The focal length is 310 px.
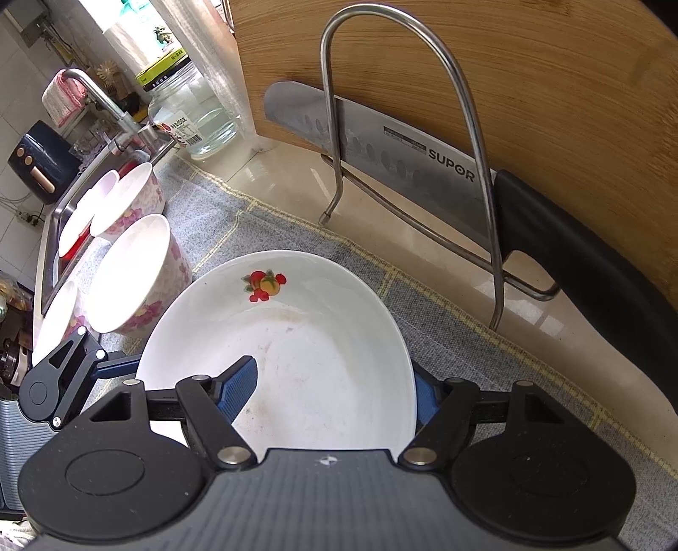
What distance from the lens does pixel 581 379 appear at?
119 millimetres

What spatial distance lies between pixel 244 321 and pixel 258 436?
0.217 ft

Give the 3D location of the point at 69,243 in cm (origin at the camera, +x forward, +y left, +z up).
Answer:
(46.4, 51.4, 9.5)

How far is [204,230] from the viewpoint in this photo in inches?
10.94

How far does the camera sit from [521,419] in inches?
2.47

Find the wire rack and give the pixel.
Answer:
(407,170)

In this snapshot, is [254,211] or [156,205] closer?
[254,211]

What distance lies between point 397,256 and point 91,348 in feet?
0.741

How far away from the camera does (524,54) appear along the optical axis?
0.066 m

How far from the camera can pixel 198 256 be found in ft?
0.876

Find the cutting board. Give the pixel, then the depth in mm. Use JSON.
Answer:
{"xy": [509, 85], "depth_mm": 79}

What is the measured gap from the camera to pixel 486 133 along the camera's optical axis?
9.6cm

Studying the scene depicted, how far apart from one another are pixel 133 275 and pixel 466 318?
24.1cm

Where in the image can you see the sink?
[53, 237]

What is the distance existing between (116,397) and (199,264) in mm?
202

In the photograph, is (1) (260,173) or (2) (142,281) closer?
(2) (142,281)

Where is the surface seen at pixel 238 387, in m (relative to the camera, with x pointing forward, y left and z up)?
(0.109, 0.033, -0.035)

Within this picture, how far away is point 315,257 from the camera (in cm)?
15.6

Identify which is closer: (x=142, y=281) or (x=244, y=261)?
(x=244, y=261)

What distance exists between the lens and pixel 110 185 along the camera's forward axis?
527 millimetres
